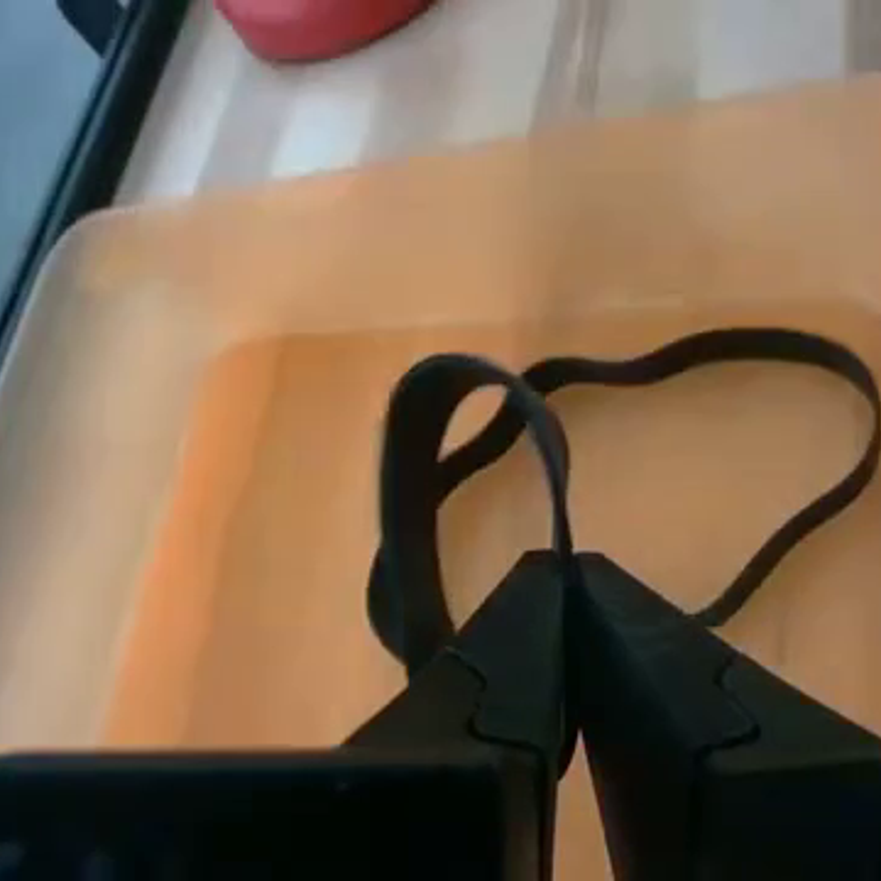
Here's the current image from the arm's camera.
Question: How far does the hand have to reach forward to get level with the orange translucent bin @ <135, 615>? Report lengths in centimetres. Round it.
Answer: 14 centimetres

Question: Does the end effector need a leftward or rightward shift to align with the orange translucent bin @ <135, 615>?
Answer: left

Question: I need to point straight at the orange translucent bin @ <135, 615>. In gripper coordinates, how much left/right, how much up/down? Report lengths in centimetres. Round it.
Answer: 13 centimetres to the left / 9 centimetres down

